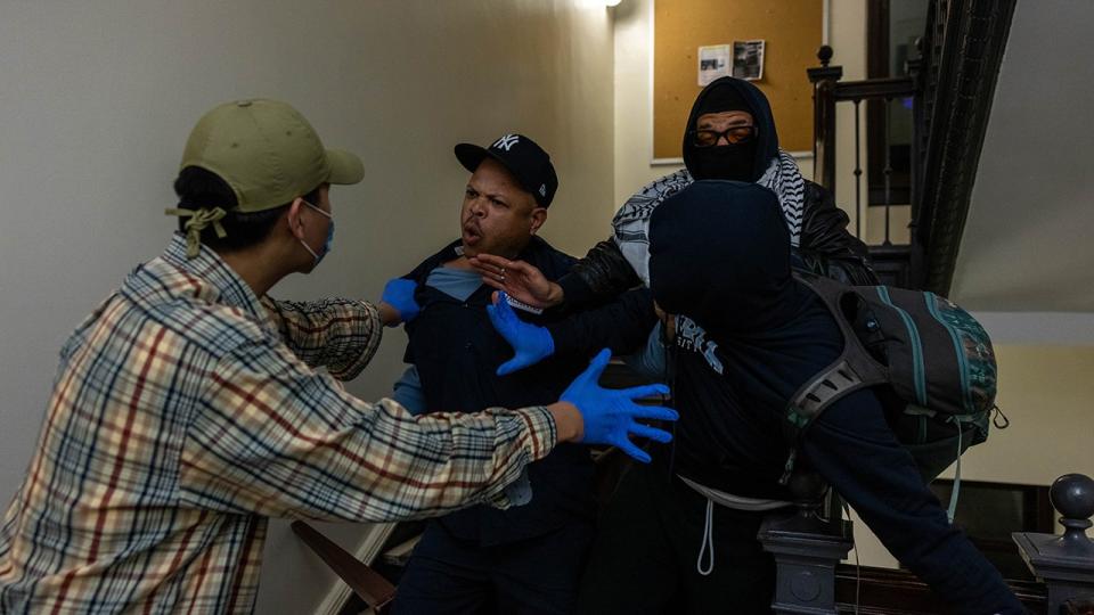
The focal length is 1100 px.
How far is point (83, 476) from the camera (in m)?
1.49
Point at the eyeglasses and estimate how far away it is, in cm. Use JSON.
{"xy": [723, 134], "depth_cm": 227.3}
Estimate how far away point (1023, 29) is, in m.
2.71
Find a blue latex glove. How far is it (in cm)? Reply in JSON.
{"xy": [617, 410], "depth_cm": 177.3}
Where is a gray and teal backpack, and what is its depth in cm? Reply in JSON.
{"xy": [905, 371], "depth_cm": 166.0}
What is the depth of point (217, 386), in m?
1.48
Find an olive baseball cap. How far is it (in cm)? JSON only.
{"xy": [267, 153], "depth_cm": 162.8}
